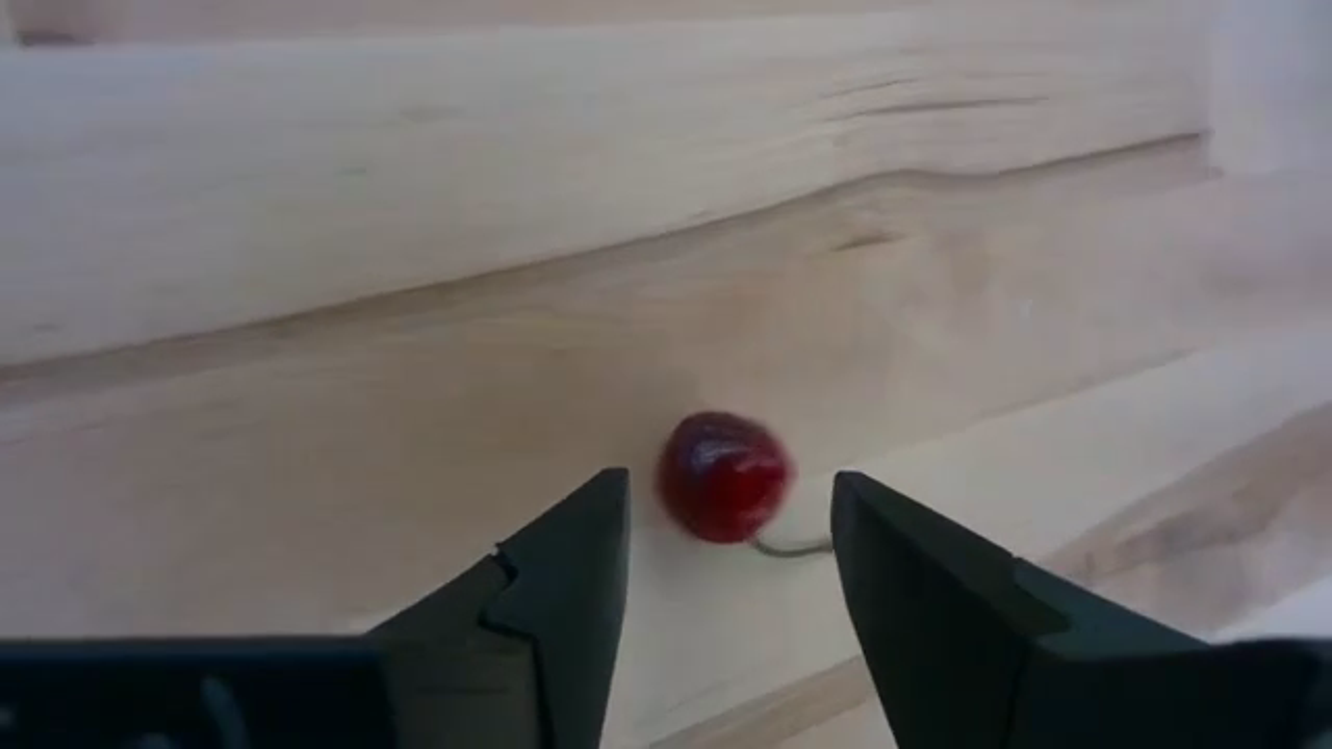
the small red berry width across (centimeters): 2
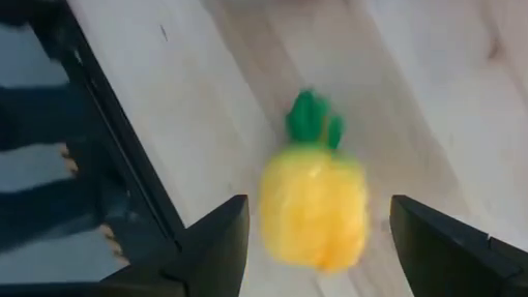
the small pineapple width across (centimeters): 4
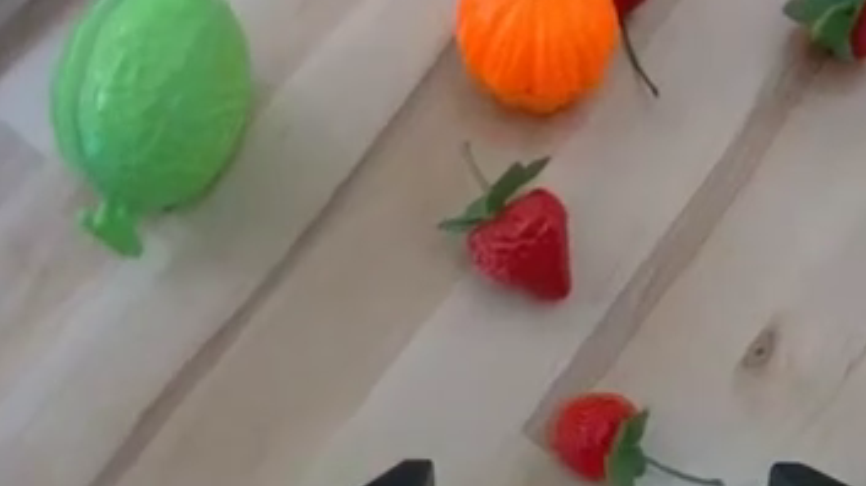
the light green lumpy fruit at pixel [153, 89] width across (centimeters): 7
